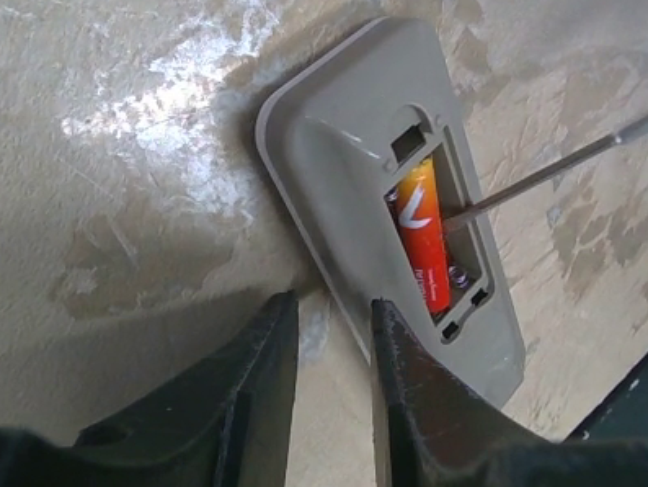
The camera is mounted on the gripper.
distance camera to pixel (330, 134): 131 mm.
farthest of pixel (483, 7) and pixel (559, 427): Pixel (559, 427).
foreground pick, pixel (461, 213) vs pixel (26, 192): Pixel (26, 192).
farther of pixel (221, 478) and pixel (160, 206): Pixel (160, 206).
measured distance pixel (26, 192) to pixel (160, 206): 25 mm.
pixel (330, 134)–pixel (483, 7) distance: 70 mm.
